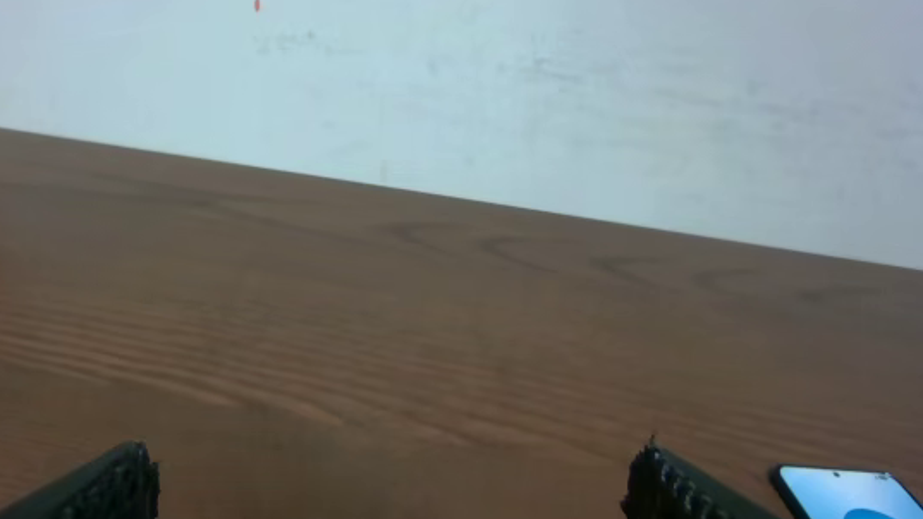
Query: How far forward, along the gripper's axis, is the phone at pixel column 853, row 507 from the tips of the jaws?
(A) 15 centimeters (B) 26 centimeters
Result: (A) 15 centimeters
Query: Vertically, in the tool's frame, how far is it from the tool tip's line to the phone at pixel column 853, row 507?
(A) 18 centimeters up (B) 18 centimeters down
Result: (B) 18 centimeters down
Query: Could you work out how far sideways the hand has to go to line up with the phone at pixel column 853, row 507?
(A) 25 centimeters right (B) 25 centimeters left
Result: (A) 25 centimeters right
